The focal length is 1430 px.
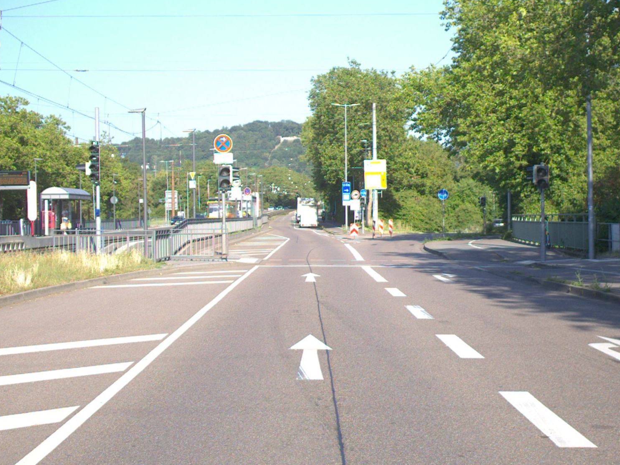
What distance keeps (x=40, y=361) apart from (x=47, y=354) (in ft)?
2.41

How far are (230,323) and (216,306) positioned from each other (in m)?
3.38

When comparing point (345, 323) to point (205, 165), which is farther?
point (205, 165)

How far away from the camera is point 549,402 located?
11498 mm

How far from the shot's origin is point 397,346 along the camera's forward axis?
16.2 meters

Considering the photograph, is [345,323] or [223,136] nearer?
[345,323]

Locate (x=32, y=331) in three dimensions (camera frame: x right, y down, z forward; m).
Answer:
(-3.42, 1.21, 17.73)

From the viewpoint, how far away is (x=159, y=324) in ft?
62.8

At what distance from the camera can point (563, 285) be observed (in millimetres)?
29190

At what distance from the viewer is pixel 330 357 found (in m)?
15.1

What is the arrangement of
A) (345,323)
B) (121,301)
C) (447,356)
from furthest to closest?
(121,301) → (345,323) → (447,356)

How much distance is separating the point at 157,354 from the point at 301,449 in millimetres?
6143

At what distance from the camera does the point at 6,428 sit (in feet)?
33.2

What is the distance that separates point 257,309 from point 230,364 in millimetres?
7772

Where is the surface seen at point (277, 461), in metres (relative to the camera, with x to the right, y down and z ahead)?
(-0.20, 1.38, 8.72)

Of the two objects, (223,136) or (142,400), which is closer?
(142,400)

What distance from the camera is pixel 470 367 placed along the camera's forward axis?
14182 mm

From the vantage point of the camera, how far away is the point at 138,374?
1345 centimetres

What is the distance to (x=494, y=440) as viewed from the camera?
9666 mm

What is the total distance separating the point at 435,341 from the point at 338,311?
519cm

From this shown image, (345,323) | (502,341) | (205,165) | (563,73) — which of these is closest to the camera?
(502,341)

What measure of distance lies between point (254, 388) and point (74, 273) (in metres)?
16.0

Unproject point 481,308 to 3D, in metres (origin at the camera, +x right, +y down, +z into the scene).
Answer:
(2.75, 1.20, 22.82)
